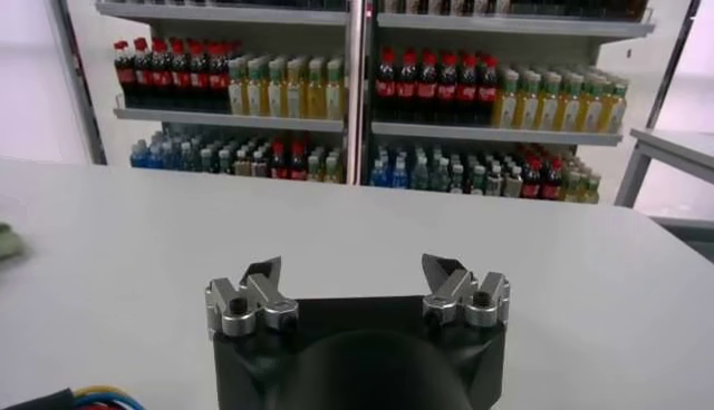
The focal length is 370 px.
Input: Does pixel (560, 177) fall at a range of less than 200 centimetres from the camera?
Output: yes
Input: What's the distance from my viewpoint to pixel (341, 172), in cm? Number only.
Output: 146.3
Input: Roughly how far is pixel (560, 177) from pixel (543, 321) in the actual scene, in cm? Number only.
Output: 118.1
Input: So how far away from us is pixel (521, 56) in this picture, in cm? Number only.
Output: 151.0
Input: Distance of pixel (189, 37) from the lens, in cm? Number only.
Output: 158.2
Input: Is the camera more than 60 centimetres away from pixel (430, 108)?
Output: yes
